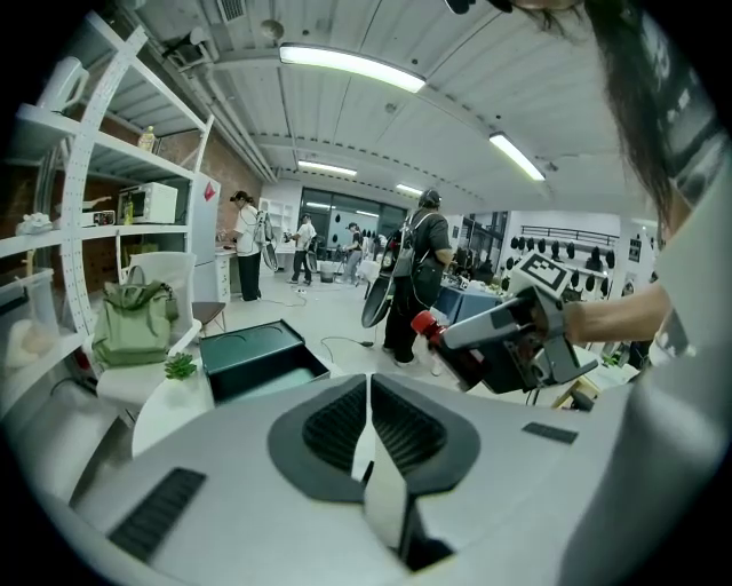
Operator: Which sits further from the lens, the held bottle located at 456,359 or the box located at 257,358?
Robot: box
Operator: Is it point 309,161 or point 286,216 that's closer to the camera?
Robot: point 309,161
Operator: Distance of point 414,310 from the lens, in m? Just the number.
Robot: 1.3
